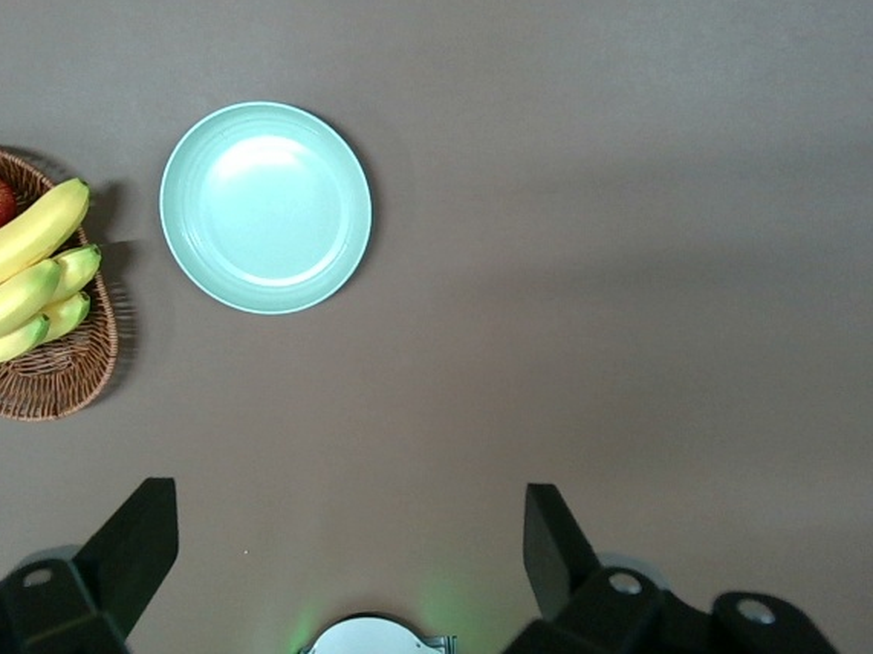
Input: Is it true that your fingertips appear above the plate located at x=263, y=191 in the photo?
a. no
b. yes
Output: a. no
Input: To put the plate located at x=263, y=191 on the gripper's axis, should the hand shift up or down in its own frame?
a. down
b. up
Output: b. up
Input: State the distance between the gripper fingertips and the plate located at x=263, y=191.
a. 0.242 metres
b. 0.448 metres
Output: b. 0.448 metres
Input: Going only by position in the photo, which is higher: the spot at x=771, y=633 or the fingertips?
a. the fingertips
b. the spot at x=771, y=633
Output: a. the fingertips
